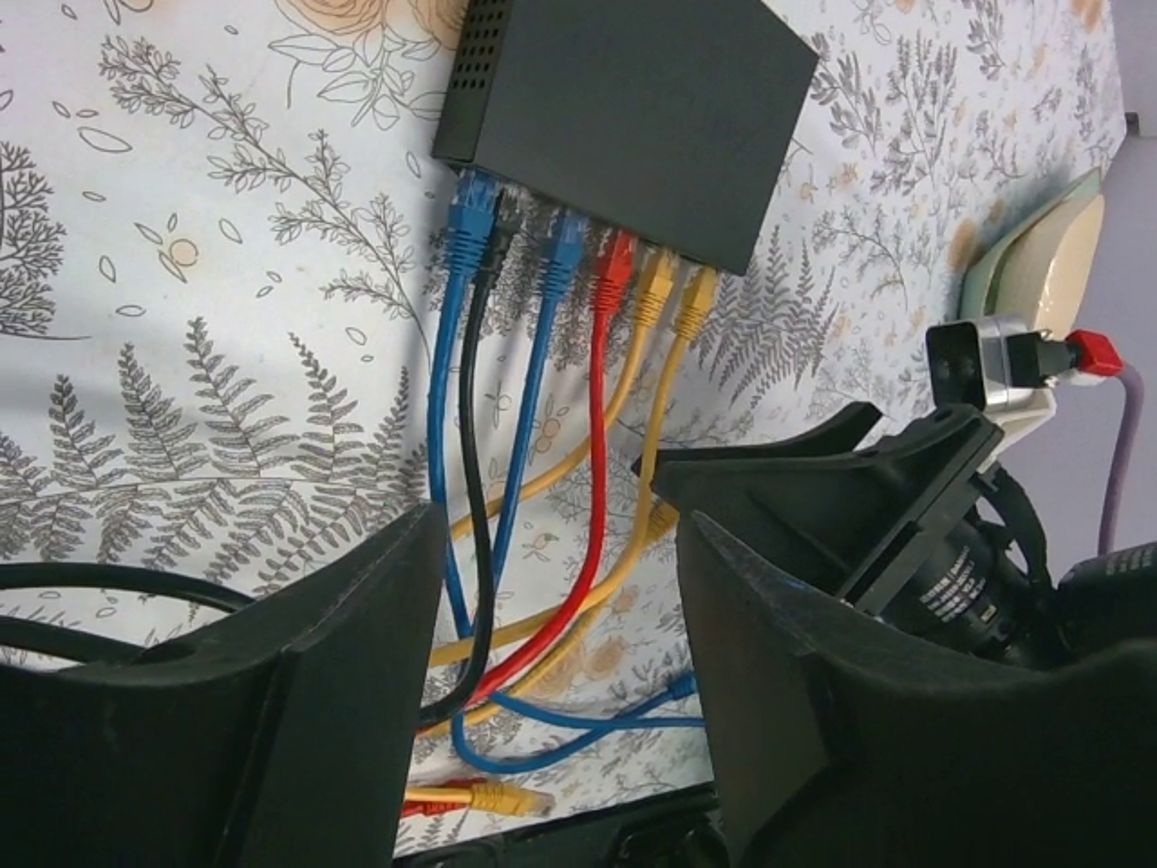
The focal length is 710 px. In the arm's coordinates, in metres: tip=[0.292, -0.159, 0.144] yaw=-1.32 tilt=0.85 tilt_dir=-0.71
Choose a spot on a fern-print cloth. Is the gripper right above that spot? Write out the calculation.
Fern-print cloth: pixel (226, 198)
Going straight down, the gripper lands at: (303, 378)
Gap right in the image ~ -0.014 m
Gap up in the image ~ 0.058 m
Image right, in the arm's axes = (cos(yaw), sin(yaw)) = (cos(-1.32), sin(-1.32)) = (0.248, -0.969)
Image up, in the arm's axes = (-sin(yaw), cos(yaw)) = (0.969, 0.248)
Move = gap right * image right + gap up * image up = -0.014 * (0.248, -0.969) + 0.058 * (0.969, 0.248) = (0.053, 0.028) m
Target = tip + move = (0.292, -0.159) + (0.053, 0.028) = (0.345, -0.131) m
Length of the move = sqrt(0.053**2 + 0.028**2) = 0.060 m
Lined up (within 0.02 m)? 0.060 >= 0.02, so no
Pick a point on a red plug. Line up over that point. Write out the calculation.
Red plug: pixel (617, 261)
Going straight down, the gripper lands at: (303, 378)
Gap right in the image ~ 0.123 m
Gap up in the image ~ 0.026 m
Image right, in the arm's axes = (cos(yaw), sin(yaw)) = (cos(-1.32), sin(-1.32)) = (0.248, -0.969)
Image up, in the arm's axes = (-sin(yaw), cos(yaw)) = (0.969, 0.248)
Move = gap right * image right + gap up * image up = 0.123 * (0.248, -0.969) + 0.026 * (0.969, 0.248) = (0.056, -0.113) m
Target = tip + move = (0.292, -0.159) + (0.056, -0.113) = (0.348, -0.272) m
Length of the move = sqrt(0.056**2 + (-0.113)**2) = 0.126 m
Already lined up (within 0.02 m)? 0.126 >= 0.02, so no
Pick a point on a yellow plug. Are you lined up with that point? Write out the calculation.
Yellow plug: pixel (657, 281)
Going straight down, the gripper lands at: (303, 378)
Gap right in the image ~ 0.147 m
Gap up in the image ~ 0.015 m
Image right, in the arm's axes = (cos(yaw), sin(yaw)) = (cos(-1.32), sin(-1.32)) = (0.248, -0.969)
Image up, in the arm's axes = (-sin(yaw), cos(yaw)) = (0.969, 0.248)
Move = gap right * image right + gap up * image up = 0.147 * (0.248, -0.969) + 0.015 * (0.969, 0.248) = (0.051, -0.139) m
Target = tip + move = (0.292, -0.159) + (0.051, -0.139) = (0.343, -0.298) m
Length of the move = sqrt(0.051**2 + (-0.139)**2) = 0.148 m
Lined up (within 0.02 m)? 0.148 >= 0.02, so no
